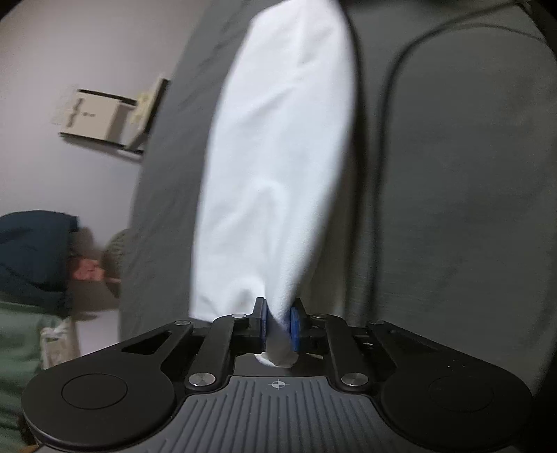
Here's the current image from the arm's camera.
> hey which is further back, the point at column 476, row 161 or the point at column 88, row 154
point at column 88, row 154
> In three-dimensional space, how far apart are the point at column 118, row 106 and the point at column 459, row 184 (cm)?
209.0
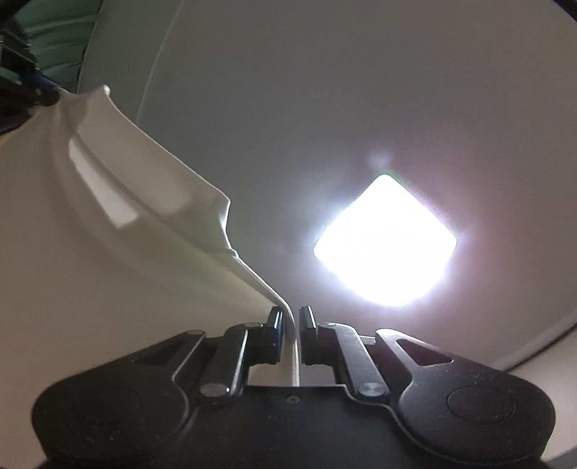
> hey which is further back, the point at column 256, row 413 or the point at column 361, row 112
point at column 361, row 112
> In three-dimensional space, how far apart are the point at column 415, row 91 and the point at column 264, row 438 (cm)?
94.0
